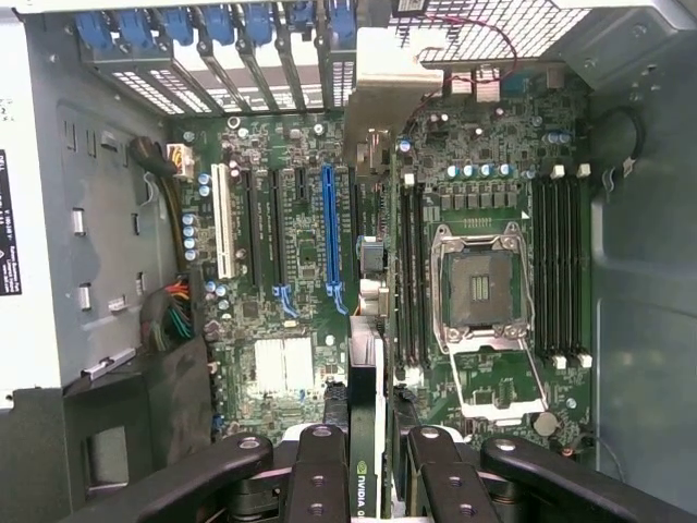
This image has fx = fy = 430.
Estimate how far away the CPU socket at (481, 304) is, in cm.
33.6
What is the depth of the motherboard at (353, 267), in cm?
34.0
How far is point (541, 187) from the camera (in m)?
0.333
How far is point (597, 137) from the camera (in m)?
0.324
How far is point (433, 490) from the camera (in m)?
0.079
